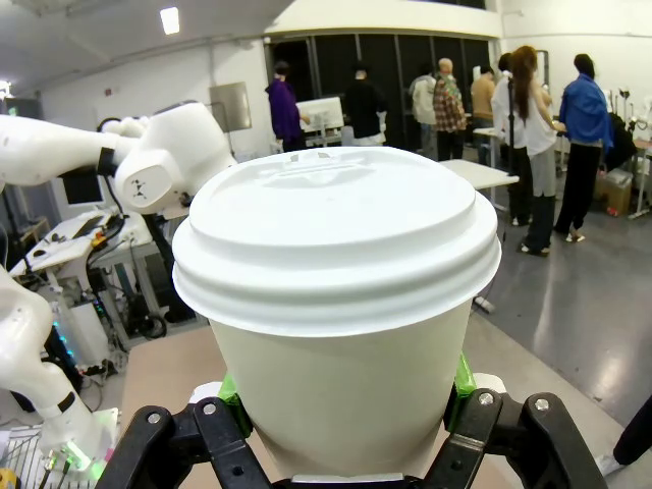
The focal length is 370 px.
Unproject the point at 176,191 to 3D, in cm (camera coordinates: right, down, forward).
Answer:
(-20.5, -8.5, 47.9)

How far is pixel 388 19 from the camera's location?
5.933 metres

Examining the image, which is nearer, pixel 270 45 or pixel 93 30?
pixel 93 30

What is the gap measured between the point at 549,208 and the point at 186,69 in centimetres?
577.0

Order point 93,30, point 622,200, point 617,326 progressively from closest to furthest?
point 617,326 → point 93,30 → point 622,200

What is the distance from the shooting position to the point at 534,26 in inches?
199.77

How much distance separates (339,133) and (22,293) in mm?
5071

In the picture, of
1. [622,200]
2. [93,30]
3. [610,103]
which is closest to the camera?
[93,30]

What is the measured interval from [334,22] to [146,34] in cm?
332.0

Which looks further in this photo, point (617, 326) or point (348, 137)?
point (348, 137)

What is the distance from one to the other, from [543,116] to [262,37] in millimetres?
5231

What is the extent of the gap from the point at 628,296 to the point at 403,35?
20.709 ft

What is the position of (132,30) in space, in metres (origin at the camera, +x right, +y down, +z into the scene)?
(-2.338, -2.702, 3.488)

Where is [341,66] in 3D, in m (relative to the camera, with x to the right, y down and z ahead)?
(0.292, -3.474, 6.337)

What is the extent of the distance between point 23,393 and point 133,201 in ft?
1.729

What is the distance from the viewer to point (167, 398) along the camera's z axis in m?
0.691

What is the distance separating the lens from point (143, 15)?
3073 millimetres

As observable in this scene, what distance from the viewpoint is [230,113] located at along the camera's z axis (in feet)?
19.607

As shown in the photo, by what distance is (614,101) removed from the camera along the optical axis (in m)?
3.786

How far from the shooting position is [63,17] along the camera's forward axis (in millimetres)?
2144

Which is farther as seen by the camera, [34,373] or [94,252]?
[94,252]

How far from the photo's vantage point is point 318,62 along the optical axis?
6.181 metres

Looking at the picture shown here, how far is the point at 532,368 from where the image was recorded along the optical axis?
1711 millimetres
